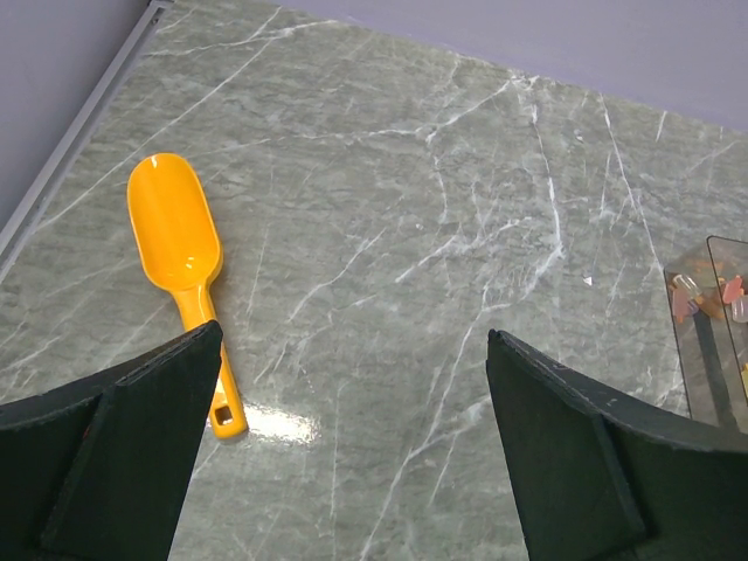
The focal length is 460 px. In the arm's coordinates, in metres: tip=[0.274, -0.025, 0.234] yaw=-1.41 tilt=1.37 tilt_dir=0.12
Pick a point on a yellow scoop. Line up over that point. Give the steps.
Yellow scoop: pixel (178, 240)
Where the gripper would land: (309, 443)
Gap right in the image ≈ -0.113 m
Gap up in the image ≈ 0.138 m
Image right, in the arm's axes = (cos(yaw), sin(yaw)) = (cos(-1.41), sin(-1.41)) = (0.160, -0.987)
Image up, in the arm's axes = (-sin(yaw), cos(yaw)) = (0.987, 0.160)
Move = gap right * image right + gap up * image up = -0.113 * (0.160, -0.987) + 0.138 * (0.987, 0.160) = (0.118, 0.134) m
New position = tip + move = (0.274, -0.025) + (0.118, 0.134) = (0.392, 0.109) m
Length of the move = sqrt(0.118^2 + 0.134^2) = 0.179 m
Already lined up (within 0.02 m)? 0.179 >= 0.02, so no
